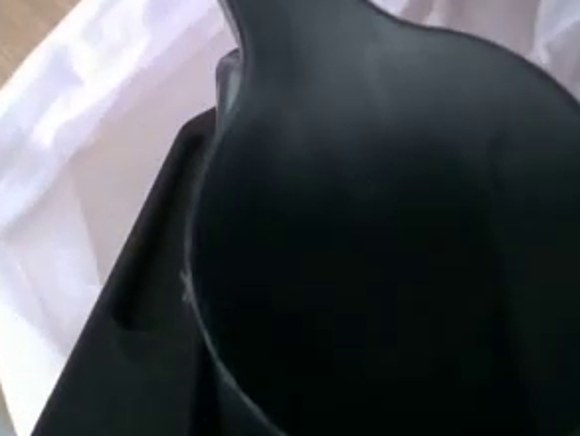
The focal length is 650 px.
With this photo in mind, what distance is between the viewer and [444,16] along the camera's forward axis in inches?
11.04

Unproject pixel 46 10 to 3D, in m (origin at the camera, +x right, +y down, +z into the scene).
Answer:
(-0.143, -0.122, 0.366)

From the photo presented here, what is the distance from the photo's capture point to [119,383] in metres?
0.075

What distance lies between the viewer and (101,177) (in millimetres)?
258

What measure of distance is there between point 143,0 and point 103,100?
0.133 ft

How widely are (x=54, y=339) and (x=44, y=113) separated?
0.275 ft

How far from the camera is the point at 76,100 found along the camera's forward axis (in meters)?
0.236

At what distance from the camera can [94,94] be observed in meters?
0.236

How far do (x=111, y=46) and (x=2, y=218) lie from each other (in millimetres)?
78

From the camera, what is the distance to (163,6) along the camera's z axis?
8.91 inches

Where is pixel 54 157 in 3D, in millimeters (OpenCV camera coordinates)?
(-90, -24, 244)

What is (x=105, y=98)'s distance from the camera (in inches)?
9.41

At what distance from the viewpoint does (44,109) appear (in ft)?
0.770

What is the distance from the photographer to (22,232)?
0.252 m

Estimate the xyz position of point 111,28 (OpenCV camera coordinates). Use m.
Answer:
(-0.064, -0.068, 0.226)
